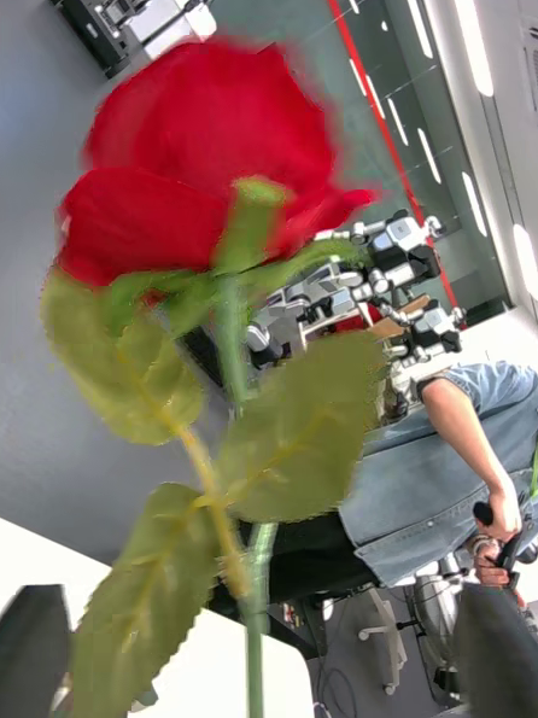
- How much depth separates the spot at pixel column 366, row 694 from the spot at pixel column 536, row 145, in feet?
- 4.2 feet.
- Say the depth of the spot at pixel column 24, row 169. Use feet.
- 6.8 feet.
- Quick check: how far is the spot at pixel column 403, row 45 from the spot at pixel column 366, row 694, in feet?
- 20.2 feet.
